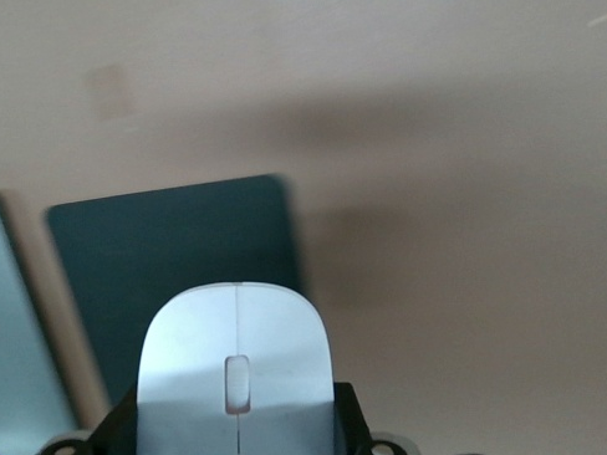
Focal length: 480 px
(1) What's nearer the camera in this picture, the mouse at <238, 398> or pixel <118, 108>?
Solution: The nearer one is the mouse at <238, 398>.
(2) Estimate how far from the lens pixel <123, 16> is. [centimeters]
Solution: Around 26.1 cm.
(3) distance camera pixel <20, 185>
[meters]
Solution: It's roughly 0.299 m from the lens.
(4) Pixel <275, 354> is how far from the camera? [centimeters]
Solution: It's roughly 14.2 cm from the lens.
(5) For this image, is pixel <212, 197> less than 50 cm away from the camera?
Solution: Yes.
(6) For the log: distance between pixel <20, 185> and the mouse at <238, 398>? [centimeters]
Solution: About 24.2 cm.
